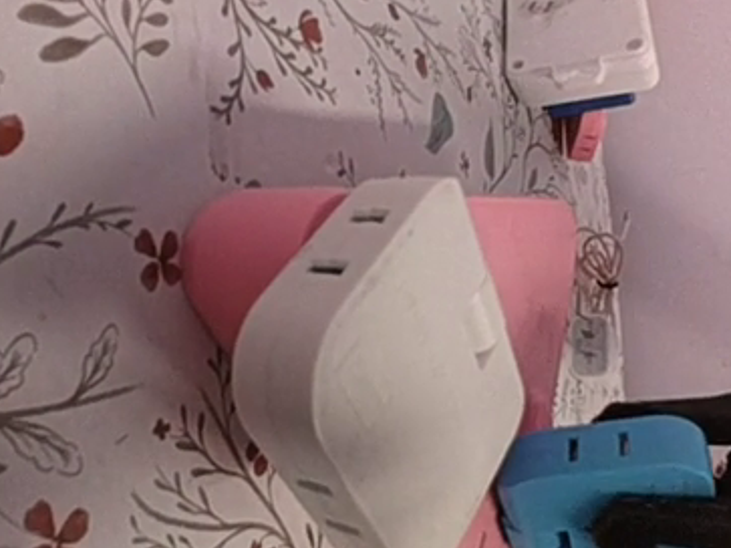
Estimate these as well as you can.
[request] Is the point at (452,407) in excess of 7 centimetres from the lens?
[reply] yep
